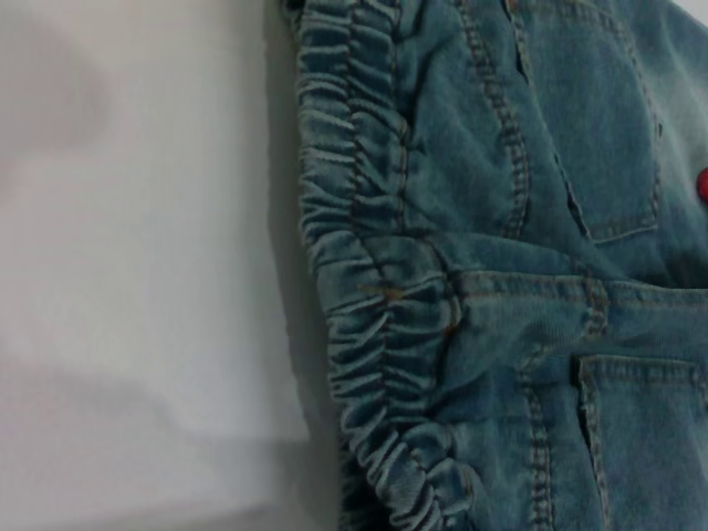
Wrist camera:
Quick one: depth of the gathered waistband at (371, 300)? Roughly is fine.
I'd say 26 centimetres.
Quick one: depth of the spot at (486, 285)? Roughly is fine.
I'd say 29 centimetres.
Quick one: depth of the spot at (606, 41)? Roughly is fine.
I'd say 44 centimetres.
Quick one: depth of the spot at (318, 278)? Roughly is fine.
I'd say 26 centimetres.
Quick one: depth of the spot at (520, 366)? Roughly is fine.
I'd say 33 centimetres.
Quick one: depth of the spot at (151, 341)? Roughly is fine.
I'd say 23 centimetres.
